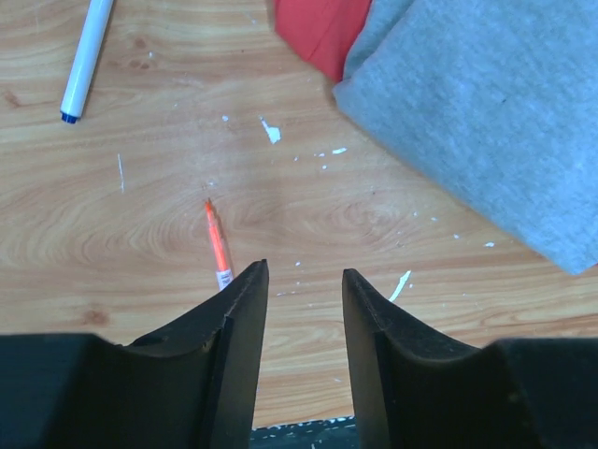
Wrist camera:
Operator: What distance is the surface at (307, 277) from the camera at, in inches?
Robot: 9.8 in
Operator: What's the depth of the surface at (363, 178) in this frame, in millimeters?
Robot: 230 mm
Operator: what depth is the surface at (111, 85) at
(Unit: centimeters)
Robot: 20.2 cm
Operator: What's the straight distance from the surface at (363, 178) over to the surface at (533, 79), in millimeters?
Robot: 102 mm
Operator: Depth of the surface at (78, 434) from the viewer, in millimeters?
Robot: 37 mm
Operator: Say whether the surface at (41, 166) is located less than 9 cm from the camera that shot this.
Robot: no
